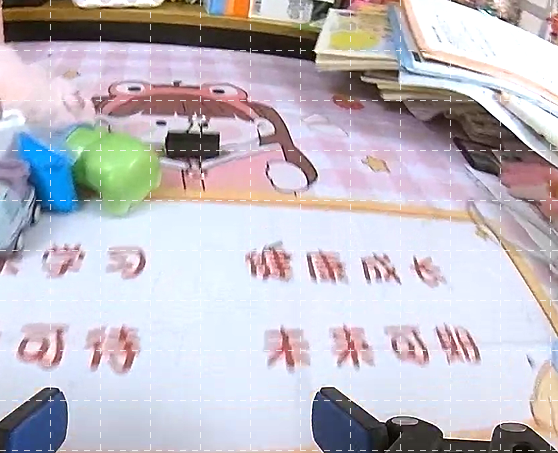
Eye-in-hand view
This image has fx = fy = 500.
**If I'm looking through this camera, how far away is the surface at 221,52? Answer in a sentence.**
The camera is 61.7 cm from the surface at 221,52.

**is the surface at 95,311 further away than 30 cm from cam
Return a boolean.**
false

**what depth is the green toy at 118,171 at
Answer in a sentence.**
The green toy at 118,171 sits about 29.3 cm away.

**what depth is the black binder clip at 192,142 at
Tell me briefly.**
Estimated at 37.3 cm.

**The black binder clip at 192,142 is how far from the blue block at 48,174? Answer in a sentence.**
They're about 12.3 cm apart.

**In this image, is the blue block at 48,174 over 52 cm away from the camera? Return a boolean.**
false

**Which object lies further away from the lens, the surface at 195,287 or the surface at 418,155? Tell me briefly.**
Farther: the surface at 418,155

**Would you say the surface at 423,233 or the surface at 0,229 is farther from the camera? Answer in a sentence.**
The surface at 423,233, it's more distant.

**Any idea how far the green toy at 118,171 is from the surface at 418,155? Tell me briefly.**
Just about 30.3 cm.

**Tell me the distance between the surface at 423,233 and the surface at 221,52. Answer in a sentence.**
They're about 38.4 cm apart.

